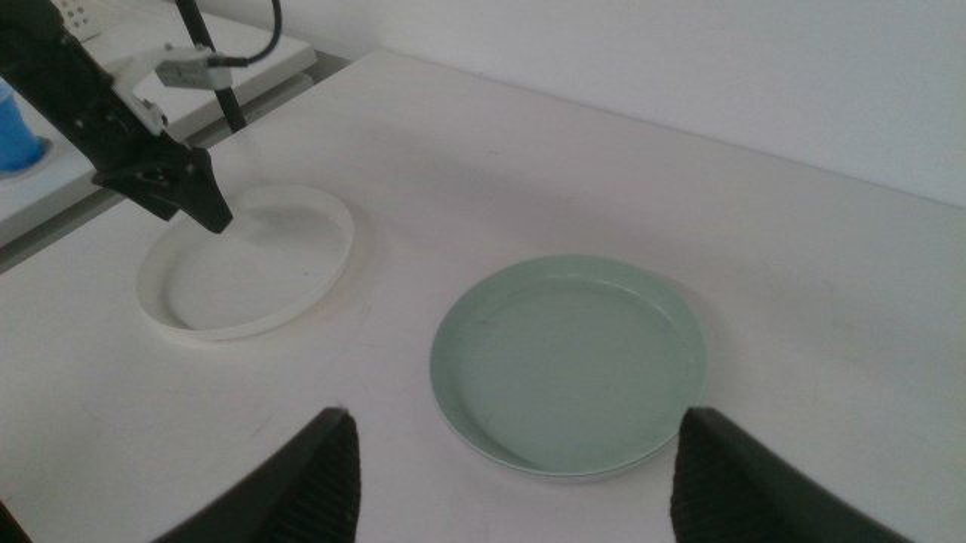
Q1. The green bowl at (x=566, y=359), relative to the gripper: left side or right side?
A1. right

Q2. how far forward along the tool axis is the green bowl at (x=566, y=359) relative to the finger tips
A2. around 32.7 cm

